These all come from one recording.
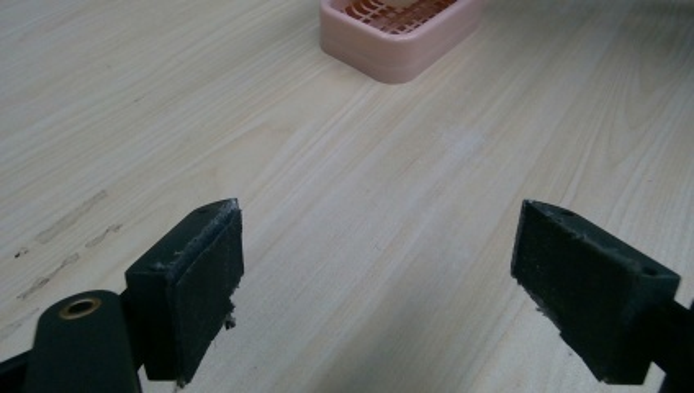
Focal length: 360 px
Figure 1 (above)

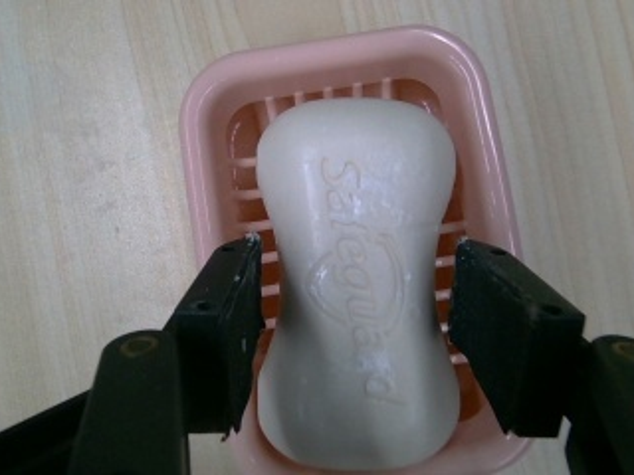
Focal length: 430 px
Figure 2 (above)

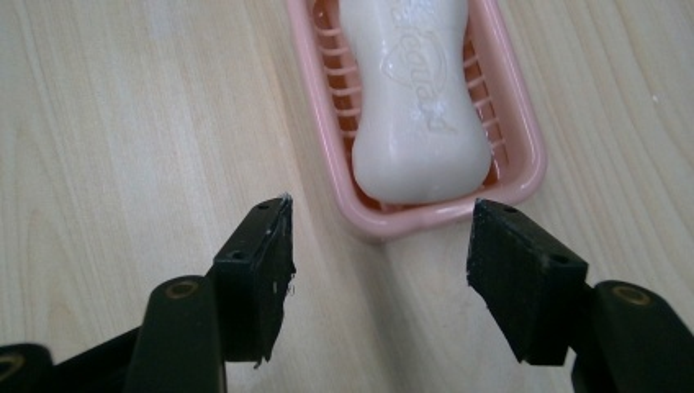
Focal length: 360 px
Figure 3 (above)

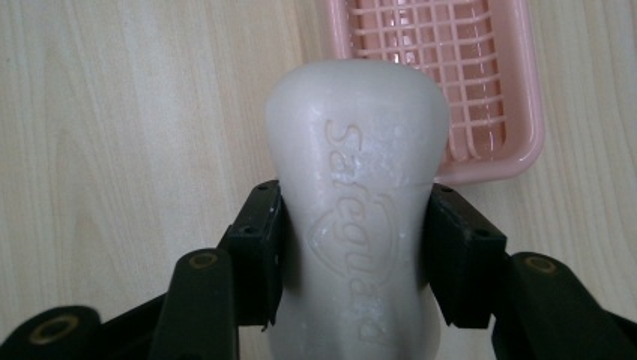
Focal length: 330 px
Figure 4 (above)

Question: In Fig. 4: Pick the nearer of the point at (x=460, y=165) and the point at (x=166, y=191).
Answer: The point at (x=460, y=165)

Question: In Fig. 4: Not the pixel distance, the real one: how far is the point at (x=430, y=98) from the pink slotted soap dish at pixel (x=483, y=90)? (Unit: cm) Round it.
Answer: About 10 centimetres

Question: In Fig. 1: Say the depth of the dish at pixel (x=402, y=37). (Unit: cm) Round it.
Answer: About 23 centimetres

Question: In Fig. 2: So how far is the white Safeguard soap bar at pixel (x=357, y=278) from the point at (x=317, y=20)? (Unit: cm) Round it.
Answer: About 10 centimetres

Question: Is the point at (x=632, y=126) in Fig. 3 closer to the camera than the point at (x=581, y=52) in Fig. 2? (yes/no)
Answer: No

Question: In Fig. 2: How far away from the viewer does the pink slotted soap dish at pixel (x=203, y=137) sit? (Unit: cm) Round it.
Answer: About 11 centimetres

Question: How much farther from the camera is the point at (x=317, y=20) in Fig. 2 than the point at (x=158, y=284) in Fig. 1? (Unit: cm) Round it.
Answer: 8 centimetres

